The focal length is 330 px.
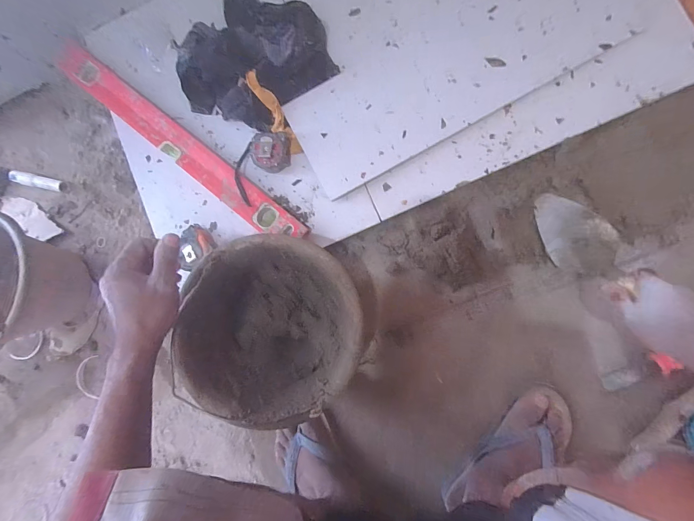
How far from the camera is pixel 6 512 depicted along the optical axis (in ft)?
2.35

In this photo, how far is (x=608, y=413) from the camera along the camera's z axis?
51.3cm

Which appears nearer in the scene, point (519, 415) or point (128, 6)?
point (519, 415)

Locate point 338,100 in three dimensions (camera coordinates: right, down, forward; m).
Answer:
(-0.015, -0.282, 0.580)

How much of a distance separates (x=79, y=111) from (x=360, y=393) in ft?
2.76

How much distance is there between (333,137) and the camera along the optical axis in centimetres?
57.5

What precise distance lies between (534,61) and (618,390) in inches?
21.66

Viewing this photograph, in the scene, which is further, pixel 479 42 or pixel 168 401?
pixel 168 401

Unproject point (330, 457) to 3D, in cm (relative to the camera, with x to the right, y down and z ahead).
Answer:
(-2.6, 32.2, 53.9)

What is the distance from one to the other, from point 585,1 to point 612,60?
11.1 centimetres

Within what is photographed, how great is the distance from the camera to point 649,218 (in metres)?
0.54

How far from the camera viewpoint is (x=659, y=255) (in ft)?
1.78

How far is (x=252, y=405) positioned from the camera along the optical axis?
0.45 m

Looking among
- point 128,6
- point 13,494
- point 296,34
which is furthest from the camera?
point 13,494

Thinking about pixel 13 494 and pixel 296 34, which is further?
pixel 13 494

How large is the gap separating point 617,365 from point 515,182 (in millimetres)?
334

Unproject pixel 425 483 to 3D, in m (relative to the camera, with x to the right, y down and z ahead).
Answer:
(0.127, 0.359, 0.530)

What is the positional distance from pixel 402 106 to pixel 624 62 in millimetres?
372

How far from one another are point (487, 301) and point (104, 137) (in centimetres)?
85.9

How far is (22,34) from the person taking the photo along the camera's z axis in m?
0.62

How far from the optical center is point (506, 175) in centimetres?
57.3

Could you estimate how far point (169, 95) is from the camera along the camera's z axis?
2.017ft

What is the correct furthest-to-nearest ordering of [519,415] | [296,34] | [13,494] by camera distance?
[13,494]
[296,34]
[519,415]
